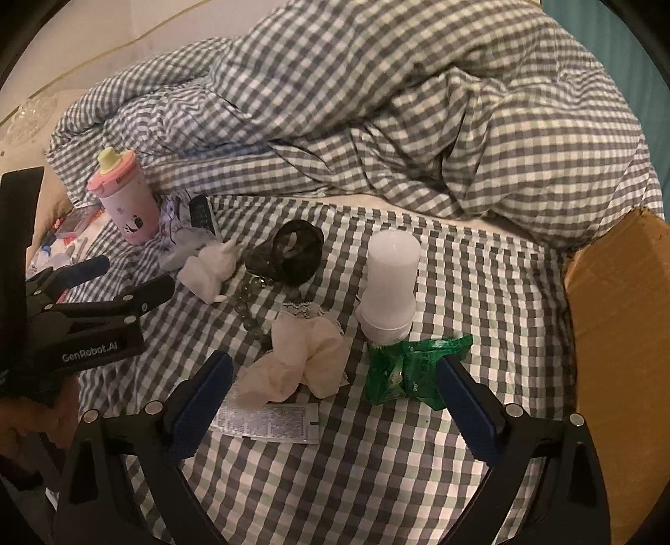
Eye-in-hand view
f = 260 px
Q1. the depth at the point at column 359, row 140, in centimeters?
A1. About 28.3 centimeters.

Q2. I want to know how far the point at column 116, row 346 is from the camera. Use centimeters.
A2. It's 9.1 centimeters away.

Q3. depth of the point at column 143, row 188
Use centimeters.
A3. Roughly 29.3 centimeters.

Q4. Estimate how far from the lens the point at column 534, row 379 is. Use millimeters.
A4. Approximately 169 millimeters.

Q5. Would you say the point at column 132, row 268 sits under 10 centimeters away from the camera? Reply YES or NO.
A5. NO

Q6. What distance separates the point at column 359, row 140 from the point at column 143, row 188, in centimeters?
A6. Best guess: 32.1 centimeters.

